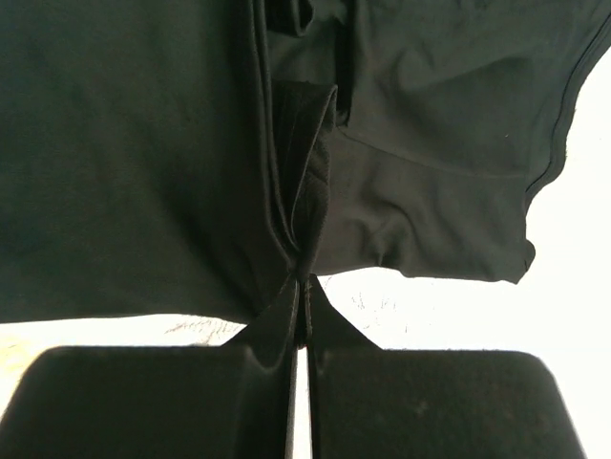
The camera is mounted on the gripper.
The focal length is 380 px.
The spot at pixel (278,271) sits 185 millimetres from the camera.
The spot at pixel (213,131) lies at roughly 177 millimetres from the camera.
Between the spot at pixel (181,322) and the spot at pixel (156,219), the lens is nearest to the spot at pixel (156,219).
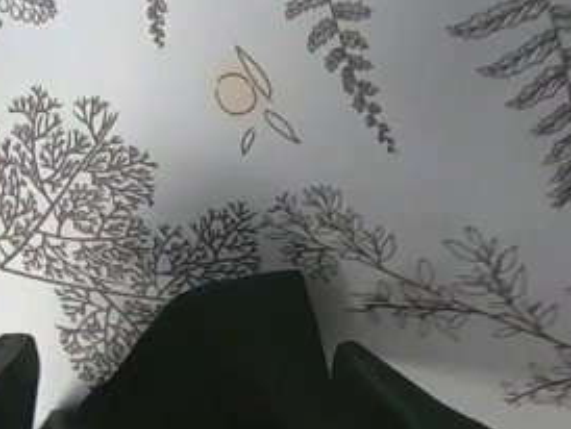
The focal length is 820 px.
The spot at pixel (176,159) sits 149 millimetres from the camera.
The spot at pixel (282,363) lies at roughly 151 millimetres from the camera.
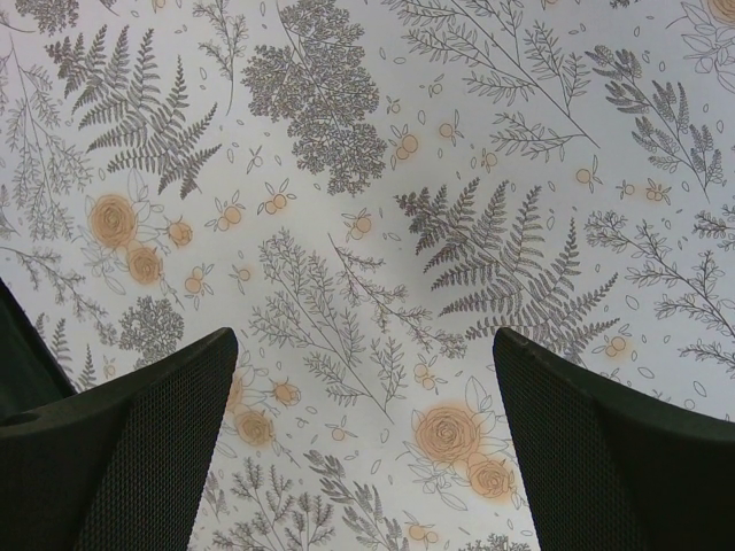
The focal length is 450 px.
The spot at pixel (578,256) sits 278 millimetres from the camera.
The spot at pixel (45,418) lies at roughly 76 millimetres from the camera.
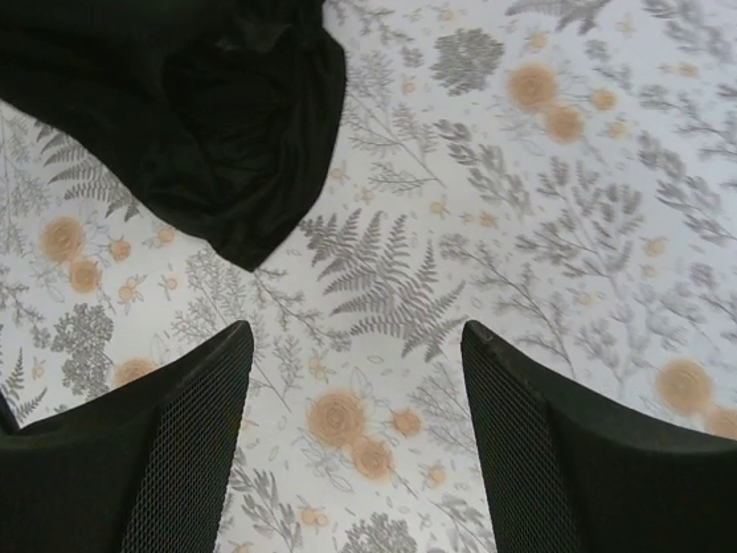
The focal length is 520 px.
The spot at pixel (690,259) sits 400 millimetres from the camera.
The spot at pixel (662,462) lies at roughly 52 millimetres from the camera.
